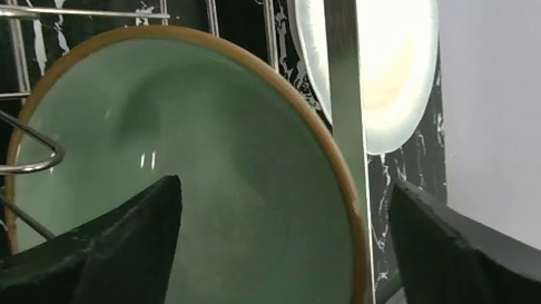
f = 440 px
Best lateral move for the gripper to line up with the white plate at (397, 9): right.
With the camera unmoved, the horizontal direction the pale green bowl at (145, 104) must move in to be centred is right.
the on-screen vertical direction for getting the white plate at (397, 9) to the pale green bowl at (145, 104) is down
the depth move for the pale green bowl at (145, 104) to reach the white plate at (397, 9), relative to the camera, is farther
